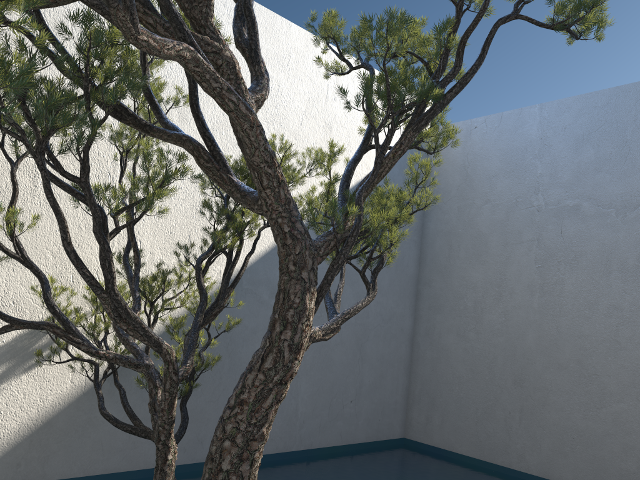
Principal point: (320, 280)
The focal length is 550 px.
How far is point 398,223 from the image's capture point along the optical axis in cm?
229

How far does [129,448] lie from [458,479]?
7.16ft

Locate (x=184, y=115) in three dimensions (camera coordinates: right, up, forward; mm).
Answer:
(-817, 987, 3323)

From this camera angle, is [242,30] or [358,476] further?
[358,476]

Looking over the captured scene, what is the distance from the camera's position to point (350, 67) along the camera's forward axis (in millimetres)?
2252

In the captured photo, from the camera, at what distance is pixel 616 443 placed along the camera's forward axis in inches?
140

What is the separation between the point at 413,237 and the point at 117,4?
154 inches

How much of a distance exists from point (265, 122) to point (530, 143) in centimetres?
205

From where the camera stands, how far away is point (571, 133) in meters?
4.02

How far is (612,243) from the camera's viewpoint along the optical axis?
3727mm

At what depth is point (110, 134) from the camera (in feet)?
9.92

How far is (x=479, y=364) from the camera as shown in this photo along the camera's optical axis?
435 centimetres

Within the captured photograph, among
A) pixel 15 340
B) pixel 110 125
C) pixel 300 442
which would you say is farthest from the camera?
pixel 300 442

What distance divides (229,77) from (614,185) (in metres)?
3.10

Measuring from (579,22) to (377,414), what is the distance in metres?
3.35

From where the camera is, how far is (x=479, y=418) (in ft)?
14.1

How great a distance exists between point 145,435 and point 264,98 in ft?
4.93

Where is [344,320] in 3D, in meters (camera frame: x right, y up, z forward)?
(0.08, -0.14, 1.93)

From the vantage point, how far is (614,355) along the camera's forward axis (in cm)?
364

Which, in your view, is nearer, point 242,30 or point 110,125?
point 242,30

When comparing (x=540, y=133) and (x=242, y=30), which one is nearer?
(x=242, y=30)

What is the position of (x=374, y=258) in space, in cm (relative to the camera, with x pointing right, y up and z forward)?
(21, 8, 211)

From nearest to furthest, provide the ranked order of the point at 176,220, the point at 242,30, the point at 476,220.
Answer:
the point at 242,30 < the point at 176,220 < the point at 476,220
